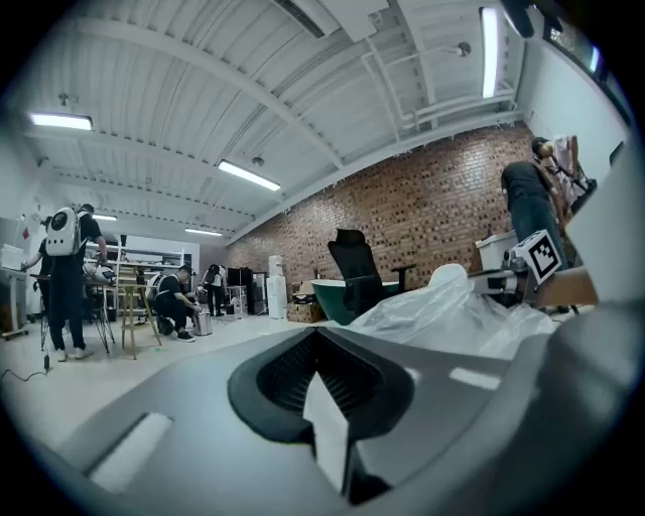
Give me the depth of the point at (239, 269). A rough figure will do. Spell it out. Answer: three hundred eighty-five centimetres
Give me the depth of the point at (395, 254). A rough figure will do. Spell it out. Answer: two hundred one centimetres
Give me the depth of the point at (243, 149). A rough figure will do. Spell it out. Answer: two hundred eleven centimetres
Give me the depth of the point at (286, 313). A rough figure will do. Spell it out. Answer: two hundred sixty-three centimetres
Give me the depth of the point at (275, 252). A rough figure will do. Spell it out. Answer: three hundred fifty-eight centimetres
